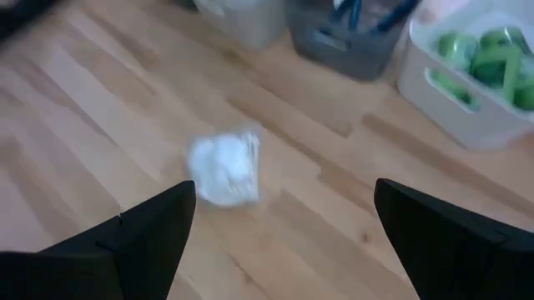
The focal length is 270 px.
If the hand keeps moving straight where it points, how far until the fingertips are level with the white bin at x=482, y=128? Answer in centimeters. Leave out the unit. 14.0
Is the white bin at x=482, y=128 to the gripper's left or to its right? right
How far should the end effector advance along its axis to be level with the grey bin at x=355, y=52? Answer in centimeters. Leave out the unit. 21.2
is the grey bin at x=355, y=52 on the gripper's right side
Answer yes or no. yes
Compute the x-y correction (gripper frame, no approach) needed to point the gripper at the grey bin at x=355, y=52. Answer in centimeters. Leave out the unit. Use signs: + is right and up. (8.5, 5.0)
